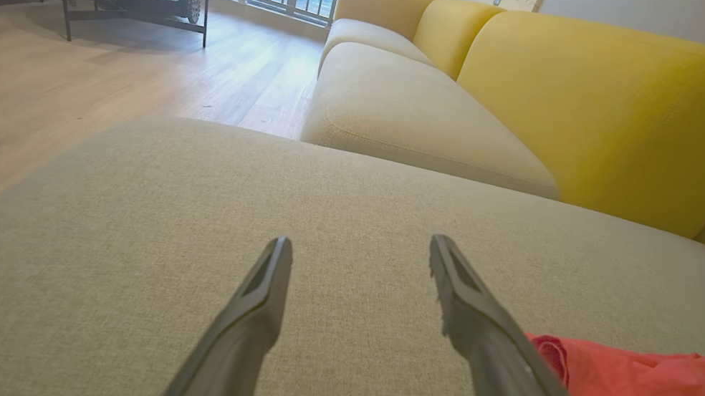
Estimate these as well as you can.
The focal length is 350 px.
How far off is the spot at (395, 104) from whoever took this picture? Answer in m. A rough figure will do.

0.81 metres.

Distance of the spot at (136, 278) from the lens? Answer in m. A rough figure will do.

0.22 metres.

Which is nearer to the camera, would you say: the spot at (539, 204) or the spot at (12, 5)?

The spot at (539, 204).

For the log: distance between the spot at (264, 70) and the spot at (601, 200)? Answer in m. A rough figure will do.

1.89 metres.

